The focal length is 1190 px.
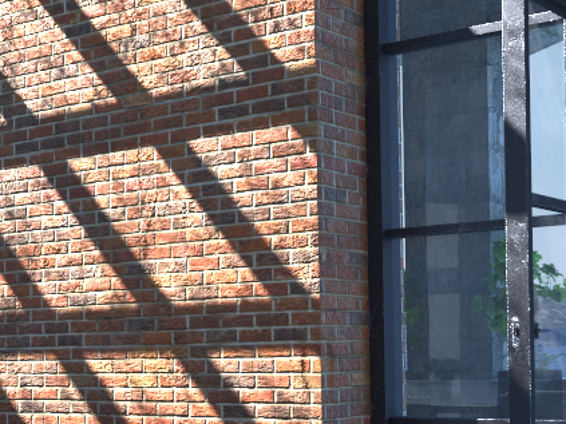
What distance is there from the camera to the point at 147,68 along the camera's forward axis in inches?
221

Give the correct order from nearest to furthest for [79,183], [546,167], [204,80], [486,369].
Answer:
[546,167], [486,369], [204,80], [79,183]

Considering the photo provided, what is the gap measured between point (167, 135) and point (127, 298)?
2.58 feet

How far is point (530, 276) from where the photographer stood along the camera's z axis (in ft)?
13.4

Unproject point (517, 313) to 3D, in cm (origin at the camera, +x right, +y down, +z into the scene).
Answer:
(80, 35, 407)

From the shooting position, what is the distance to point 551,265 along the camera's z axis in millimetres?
4330

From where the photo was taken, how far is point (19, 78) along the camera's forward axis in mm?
6118

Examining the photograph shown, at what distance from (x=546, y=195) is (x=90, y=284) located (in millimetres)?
2395

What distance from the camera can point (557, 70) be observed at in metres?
4.48

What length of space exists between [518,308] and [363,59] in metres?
1.72

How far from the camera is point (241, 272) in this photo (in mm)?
5205

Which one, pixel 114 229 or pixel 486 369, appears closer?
pixel 486 369

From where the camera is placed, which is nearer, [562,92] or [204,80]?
[562,92]

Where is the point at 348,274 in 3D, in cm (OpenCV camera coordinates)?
(28, 27, 516)

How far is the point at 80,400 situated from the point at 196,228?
1.08 metres

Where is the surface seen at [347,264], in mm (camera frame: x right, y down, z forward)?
(277, 227, 5160)

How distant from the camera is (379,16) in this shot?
5390mm

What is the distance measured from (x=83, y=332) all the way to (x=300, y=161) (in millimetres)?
1465

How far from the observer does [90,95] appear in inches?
229

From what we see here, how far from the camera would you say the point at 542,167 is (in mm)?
4314

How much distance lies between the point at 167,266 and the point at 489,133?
60.9 inches

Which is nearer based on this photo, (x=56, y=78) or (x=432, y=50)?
(x=432, y=50)

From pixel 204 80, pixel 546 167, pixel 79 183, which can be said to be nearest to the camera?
pixel 546 167
